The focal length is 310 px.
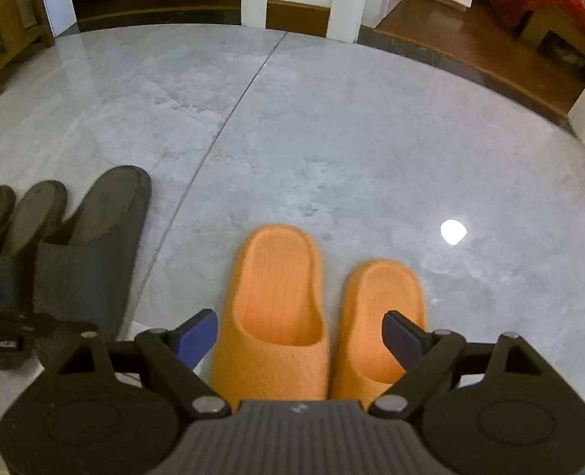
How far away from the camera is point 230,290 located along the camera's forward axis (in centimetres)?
30.3

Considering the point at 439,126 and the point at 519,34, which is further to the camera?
the point at 519,34

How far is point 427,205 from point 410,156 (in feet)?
0.300

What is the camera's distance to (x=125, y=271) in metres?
0.304

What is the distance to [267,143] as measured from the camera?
42.7 cm

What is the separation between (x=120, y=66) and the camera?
53.6 cm

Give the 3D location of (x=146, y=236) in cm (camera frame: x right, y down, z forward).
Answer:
(-17.3, -0.1, 34.2)

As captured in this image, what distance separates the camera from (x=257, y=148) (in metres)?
0.420

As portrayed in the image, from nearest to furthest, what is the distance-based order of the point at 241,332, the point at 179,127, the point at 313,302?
1. the point at 241,332
2. the point at 313,302
3. the point at 179,127

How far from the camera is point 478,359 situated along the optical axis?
75mm

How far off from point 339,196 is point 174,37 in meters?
0.599

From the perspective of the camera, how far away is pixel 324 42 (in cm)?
61.2

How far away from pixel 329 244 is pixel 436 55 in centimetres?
66.8

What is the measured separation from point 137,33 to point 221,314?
2.580 ft

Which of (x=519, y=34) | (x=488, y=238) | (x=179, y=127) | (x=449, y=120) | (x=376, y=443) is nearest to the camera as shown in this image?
(x=376, y=443)

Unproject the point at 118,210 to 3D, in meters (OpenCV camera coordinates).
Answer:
(-0.205, -0.031, 0.326)

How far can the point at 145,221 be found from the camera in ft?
1.149

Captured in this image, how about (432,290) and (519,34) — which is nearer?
(432,290)

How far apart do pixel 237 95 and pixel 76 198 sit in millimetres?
306

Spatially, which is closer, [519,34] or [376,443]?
[376,443]

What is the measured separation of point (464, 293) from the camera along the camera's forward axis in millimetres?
334

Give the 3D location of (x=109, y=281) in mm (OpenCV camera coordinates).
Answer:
(-189, 45, 280)

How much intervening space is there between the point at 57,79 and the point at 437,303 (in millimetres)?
909
